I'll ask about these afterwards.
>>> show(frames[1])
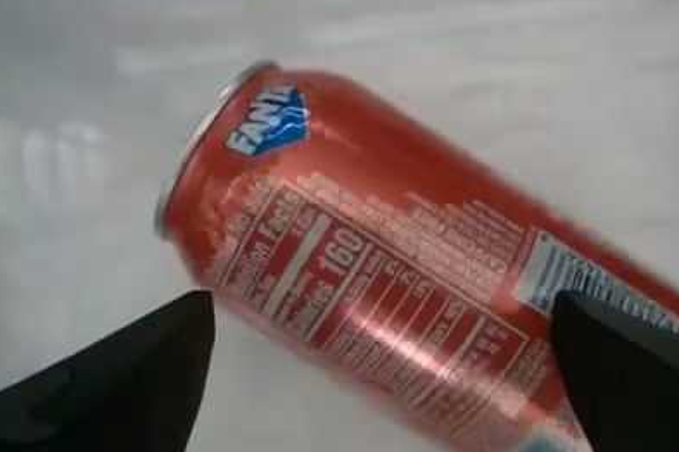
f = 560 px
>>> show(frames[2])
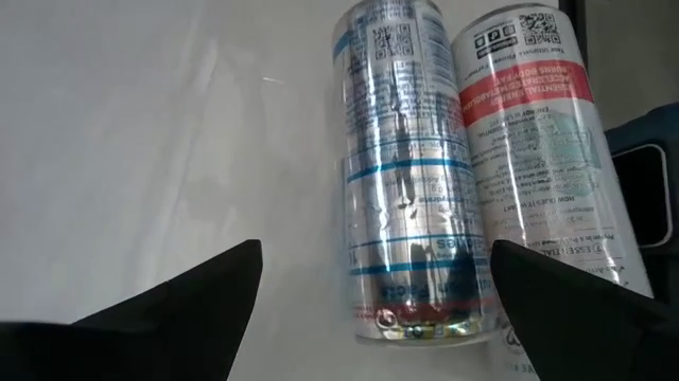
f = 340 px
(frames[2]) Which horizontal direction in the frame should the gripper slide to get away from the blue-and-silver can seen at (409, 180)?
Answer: left
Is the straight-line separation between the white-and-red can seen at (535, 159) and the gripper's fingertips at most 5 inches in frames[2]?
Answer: yes
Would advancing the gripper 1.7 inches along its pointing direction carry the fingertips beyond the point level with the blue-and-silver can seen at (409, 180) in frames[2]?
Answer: yes
